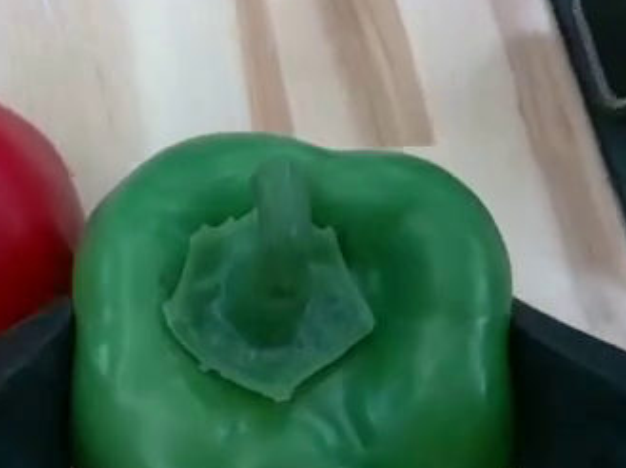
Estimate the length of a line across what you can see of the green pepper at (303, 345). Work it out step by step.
Actual size ≈ 6.0 cm
Opposite edges: (78, 345), (507, 345)
Size in pixels = 507 - 78 = 429 px
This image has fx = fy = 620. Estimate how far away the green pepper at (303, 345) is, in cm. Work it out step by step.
Depth = focal length · actual size / size in pixels = 620 · 6.0 / 429 = 8.7 cm
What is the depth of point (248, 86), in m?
0.183
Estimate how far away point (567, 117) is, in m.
0.195
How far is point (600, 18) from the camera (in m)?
0.183
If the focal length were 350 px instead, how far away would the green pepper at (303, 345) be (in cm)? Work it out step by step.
Depth = focal length · actual size / size in pixels = 350 · 6.0 / 429 = 4.9 cm
